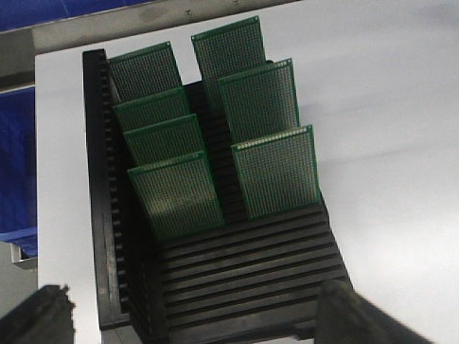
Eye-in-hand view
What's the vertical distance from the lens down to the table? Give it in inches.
The camera is at 14.7 inches.
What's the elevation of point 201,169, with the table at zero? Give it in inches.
It's 3.2 inches up.
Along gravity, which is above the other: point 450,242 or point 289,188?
Point 289,188 is higher.
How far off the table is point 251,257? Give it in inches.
Its height is 1.1 inches.
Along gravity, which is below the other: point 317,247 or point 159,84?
Point 317,247 is lower.
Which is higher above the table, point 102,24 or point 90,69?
It's point 90,69.
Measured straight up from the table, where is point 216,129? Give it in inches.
It's 1.1 inches up.
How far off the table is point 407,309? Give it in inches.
It's 0.0 inches up.
